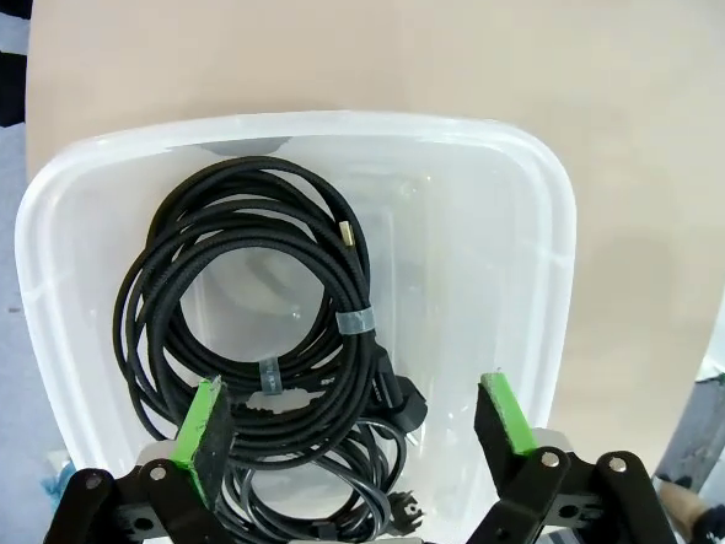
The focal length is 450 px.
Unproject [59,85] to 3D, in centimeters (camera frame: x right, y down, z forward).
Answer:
(-17.7, -11.0, 20.2)

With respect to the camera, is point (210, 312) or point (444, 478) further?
point (444, 478)

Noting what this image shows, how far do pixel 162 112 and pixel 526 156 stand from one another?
0.628 feet

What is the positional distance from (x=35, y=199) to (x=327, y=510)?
0.304 metres

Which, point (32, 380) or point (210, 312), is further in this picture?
point (32, 380)

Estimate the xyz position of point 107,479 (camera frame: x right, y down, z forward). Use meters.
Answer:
(-0.061, 0.050, 0.086)

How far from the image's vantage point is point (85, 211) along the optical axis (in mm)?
145

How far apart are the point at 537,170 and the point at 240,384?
6.99 inches

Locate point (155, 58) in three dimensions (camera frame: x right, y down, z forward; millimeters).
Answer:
(-115, -120, 210)

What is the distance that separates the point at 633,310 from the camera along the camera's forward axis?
33.0cm

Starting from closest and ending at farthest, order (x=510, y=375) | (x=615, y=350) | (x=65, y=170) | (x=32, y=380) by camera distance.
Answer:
(x=65, y=170)
(x=510, y=375)
(x=615, y=350)
(x=32, y=380)

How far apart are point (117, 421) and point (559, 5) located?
1.182ft

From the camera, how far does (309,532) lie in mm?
270

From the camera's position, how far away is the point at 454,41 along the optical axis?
9.33 inches

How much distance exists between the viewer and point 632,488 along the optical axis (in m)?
0.080

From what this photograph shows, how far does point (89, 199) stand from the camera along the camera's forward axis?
0.470 feet

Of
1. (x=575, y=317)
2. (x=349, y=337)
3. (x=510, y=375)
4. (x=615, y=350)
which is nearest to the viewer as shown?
(x=510, y=375)

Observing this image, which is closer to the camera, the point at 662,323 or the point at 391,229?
the point at 391,229

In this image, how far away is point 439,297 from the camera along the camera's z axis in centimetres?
28.2

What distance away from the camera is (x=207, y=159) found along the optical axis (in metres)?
0.220

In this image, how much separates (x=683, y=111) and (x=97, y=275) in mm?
416

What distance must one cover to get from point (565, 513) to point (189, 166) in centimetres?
22.1

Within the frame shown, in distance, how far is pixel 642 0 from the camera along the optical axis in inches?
9.62
